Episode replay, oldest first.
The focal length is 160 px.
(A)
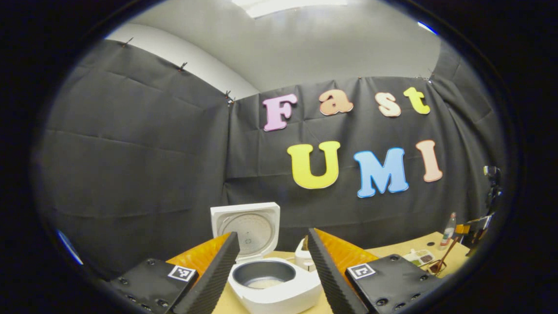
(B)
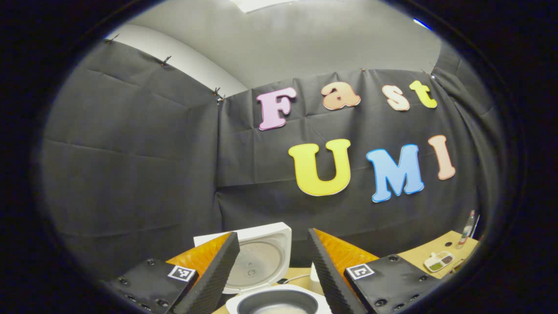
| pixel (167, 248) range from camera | 0.53 m |
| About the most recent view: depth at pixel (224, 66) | 2.49 m |
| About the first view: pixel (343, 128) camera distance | 1.00 m |
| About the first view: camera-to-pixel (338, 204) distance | 0.88 m |
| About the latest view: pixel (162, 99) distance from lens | 0.72 m |
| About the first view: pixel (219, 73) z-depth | 2.38 m |
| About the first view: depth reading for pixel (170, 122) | 0.83 m |
